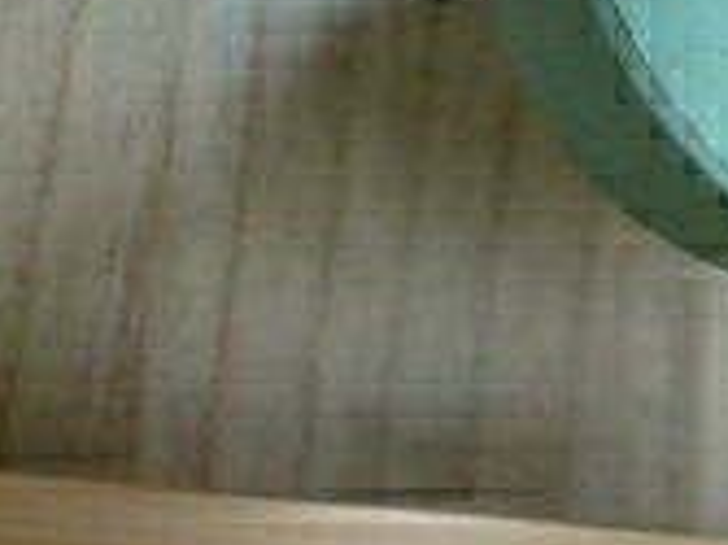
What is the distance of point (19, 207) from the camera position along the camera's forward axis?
27.9 cm

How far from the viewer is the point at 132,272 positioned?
283 millimetres

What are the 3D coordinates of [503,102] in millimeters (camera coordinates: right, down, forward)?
(30, -37, 295)

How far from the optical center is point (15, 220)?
278mm

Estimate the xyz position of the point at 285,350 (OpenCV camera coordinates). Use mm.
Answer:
(-17, 17, 288)

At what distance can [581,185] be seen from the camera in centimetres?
29.8

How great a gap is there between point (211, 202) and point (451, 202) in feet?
0.170

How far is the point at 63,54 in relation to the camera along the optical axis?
0.280 metres

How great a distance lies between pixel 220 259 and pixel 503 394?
0.222 feet

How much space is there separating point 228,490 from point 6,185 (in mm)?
80

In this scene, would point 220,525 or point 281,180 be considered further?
point 281,180

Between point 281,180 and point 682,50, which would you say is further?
point 281,180

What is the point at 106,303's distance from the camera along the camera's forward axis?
282 mm

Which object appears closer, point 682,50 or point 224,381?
point 682,50

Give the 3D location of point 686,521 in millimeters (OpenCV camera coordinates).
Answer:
(69, 53, 299)

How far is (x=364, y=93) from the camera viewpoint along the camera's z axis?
290mm

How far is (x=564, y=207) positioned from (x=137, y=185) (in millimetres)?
93

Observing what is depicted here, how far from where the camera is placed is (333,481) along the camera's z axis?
28.9 cm

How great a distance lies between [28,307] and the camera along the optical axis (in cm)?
27.9

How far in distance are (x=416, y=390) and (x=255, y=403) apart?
35 mm

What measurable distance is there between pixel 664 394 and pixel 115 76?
0.137 metres
